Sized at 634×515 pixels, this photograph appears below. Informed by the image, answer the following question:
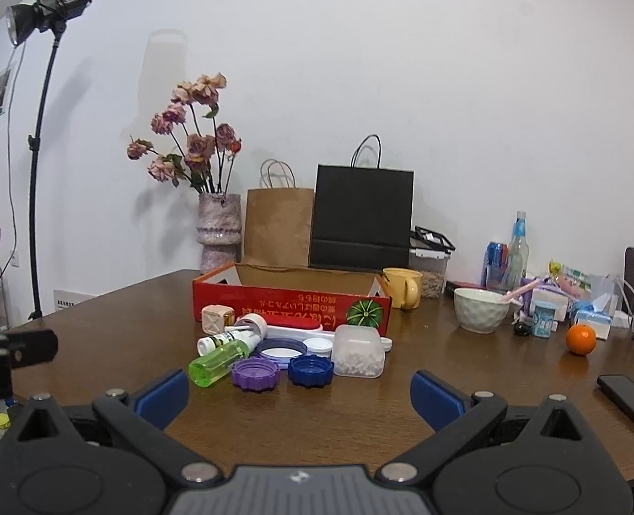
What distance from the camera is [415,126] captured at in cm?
90.8

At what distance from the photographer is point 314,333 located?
1.569 ft

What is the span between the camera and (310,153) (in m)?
0.967

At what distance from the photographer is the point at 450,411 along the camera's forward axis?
93 mm

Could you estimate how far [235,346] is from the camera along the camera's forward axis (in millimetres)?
394

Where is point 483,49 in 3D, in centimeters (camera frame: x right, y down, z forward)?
(52.8, -67.3, 83.5)

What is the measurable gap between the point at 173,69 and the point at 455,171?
3.276 ft

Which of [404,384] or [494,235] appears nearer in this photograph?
[404,384]

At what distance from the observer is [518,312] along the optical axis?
689 millimetres

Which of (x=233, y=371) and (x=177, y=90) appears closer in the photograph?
(x=233, y=371)

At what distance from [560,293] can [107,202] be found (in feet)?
4.735

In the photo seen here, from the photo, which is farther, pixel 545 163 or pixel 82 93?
pixel 82 93

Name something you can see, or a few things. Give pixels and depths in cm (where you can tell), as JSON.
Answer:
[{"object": "brown wooden table", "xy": [346, 424], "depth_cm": 29.5}, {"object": "purple ridged screw lid", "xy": [255, 374], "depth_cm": 34.4}, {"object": "beige wooden cube", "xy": [217, 320], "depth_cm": 48.6}, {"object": "blue ridged screw lid", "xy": [310, 370], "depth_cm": 36.0}, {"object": "clear green plastic bottle", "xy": [219, 365]}, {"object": "long red cardboard box", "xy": [291, 303], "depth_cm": 52.8}]

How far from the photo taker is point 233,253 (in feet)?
3.154

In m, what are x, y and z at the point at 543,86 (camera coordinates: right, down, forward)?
(0.727, -0.569, 0.812)

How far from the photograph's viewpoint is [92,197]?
1.116 metres

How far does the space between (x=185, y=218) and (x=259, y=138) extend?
0.355 m

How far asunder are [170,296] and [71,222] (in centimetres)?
86.6
